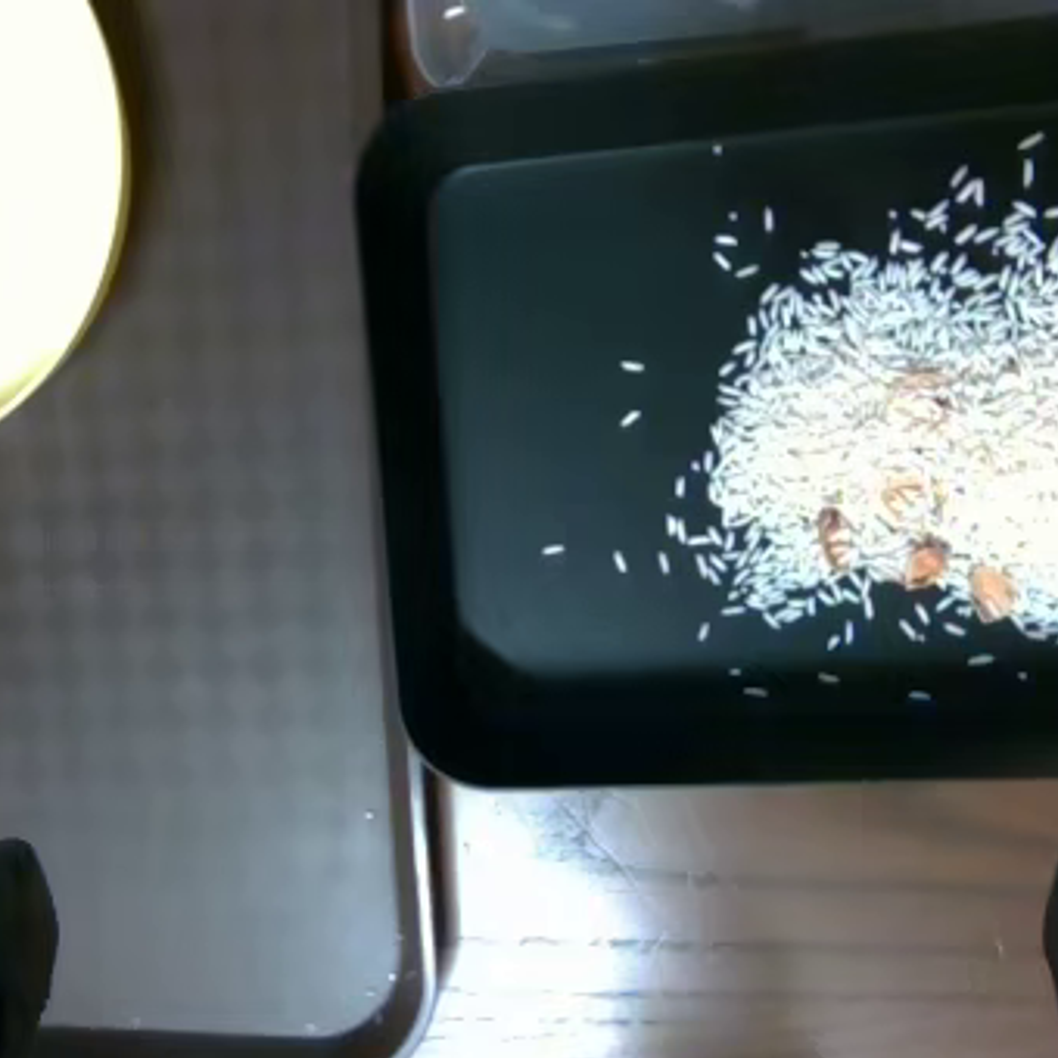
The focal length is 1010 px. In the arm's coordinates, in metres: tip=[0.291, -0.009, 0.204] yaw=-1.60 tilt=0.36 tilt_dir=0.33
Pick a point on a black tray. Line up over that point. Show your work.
Black tray: pixel (549, 191)
Where the gripper would land: (624, 605)
Error right in the image: about -0.024 m
Error up in the image: about 0.122 m
Image right, in the arm's axes = (cos(yaw), sin(yaw)) = (cos(-1.60), sin(-1.60)) = (-0.029, -1.000)
Image up, in the arm's axes = (-sin(yaw), cos(yaw)) = (1.000, -0.029)
Move = error right * image right + error up * image up = -0.024 * (-0.029, -1.000) + 0.122 * (1.000, -0.029) = (0.123, 0.020) m
Target = tip + move = (0.291, -0.009) + (0.123, 0.020) = (0.414, 0.011) m
Distance to move = sqrt(0.123^2 + 0.020^2) = 0.125 m
Lined up already (within 0.02 m)? 0.125 >= 0.02, so no
